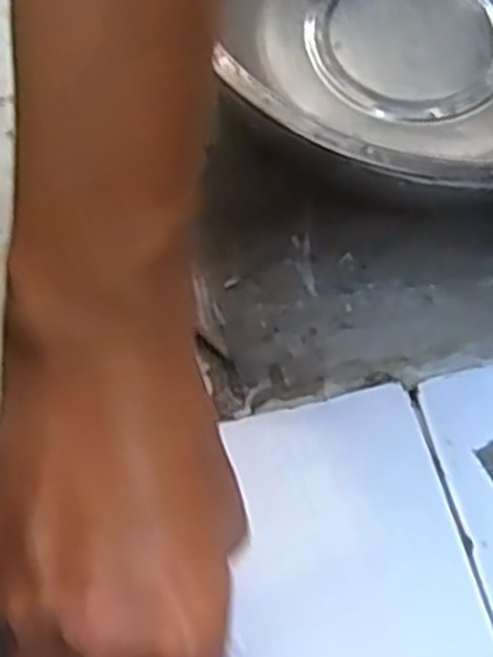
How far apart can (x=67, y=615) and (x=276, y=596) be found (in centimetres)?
12.0

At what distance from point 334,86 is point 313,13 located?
39 millimetres

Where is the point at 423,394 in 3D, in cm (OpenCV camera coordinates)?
(6.8, 2.5, 36.4)

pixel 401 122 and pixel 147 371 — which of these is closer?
pixel 147 371

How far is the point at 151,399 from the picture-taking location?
0.243 meters

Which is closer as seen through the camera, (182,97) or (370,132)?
(182,97)

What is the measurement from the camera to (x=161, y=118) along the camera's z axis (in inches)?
9.36

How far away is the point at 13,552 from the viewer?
0.799 feet

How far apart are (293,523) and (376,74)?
195mm

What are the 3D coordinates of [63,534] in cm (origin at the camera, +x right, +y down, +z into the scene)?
(-4.7, 5.2, 23.6)

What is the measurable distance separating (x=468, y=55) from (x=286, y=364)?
16.2 cm

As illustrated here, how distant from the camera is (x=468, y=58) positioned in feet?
1.331

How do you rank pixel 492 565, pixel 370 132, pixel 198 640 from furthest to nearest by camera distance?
pixel 370 132 → pixel 492 565 → pixel 198 640

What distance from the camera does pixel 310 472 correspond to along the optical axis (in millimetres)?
353

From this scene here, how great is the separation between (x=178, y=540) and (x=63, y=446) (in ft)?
0.125

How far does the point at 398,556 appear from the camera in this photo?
0.343 metres

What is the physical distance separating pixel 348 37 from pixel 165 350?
0.726ft

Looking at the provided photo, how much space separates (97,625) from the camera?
231 mm

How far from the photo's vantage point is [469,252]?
39.0cm

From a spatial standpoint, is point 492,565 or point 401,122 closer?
point 492,565

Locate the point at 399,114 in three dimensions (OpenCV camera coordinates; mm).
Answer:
(65, -92, 395)

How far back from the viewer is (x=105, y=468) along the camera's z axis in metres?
0.239

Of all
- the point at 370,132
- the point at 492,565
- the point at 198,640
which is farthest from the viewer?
the point at 370,132
